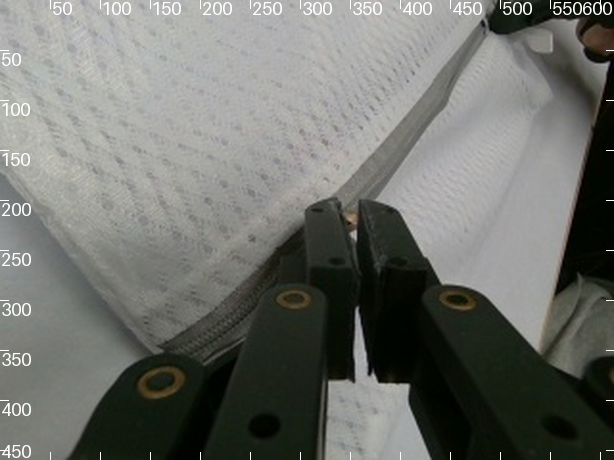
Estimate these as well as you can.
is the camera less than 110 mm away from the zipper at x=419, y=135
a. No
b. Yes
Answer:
a.
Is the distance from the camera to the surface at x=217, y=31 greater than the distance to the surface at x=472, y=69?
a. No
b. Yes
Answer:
a.
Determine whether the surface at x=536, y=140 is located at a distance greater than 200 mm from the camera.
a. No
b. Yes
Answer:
b.
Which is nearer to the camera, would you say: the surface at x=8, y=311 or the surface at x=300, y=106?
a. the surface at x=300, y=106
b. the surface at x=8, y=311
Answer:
b.
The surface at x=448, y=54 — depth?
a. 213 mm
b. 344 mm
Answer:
a.
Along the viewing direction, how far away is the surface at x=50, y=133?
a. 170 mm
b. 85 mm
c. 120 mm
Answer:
b.
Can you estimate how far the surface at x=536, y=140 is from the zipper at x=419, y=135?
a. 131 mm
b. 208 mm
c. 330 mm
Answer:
a.
